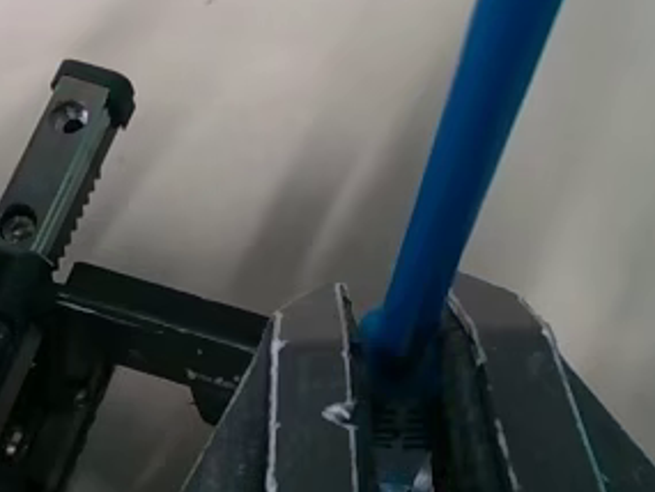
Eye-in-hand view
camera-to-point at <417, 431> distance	3.4 in
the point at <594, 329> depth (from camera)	6.8 in
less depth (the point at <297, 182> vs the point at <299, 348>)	The point at <299, 348>
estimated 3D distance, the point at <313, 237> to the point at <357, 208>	0.5 in
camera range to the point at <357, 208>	8.1 in
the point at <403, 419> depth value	3.3 in
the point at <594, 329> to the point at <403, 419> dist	3.8 in
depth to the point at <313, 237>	8.0 in
